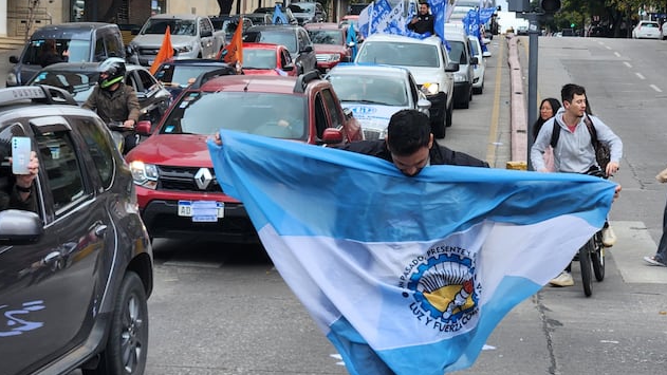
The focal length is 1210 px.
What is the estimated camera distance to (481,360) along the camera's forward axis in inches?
317

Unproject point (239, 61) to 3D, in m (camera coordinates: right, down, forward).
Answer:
(-1.86, -2.49, 23.95)

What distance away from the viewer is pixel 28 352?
562 cm

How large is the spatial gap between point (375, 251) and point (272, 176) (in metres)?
0.62

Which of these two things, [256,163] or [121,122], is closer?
[256,163]

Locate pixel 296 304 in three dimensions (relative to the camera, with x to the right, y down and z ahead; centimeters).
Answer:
(-30, 95, 979)

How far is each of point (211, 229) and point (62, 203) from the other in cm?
508

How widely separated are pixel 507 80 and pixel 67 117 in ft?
104

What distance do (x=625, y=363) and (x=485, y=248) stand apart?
3.18 m

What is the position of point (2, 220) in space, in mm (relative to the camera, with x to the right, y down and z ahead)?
(-1396, 138, 5096)

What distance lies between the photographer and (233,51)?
24.2m

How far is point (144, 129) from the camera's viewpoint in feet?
40.5

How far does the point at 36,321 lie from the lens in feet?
18.5

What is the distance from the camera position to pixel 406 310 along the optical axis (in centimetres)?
512

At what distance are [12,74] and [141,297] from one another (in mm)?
17691

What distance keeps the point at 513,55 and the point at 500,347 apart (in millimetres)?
38612

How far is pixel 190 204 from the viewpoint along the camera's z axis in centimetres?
1124

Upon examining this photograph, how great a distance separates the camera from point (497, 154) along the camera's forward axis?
21336 millimetres

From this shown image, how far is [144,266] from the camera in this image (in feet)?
24.2

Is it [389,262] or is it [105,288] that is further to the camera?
[105,288]

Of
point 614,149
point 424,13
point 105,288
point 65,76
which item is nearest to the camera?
point 105,288

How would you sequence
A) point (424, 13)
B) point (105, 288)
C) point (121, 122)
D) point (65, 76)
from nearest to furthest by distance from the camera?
point (105, 288) < point (121, 122) < point (65, 76) < point (424, 13)
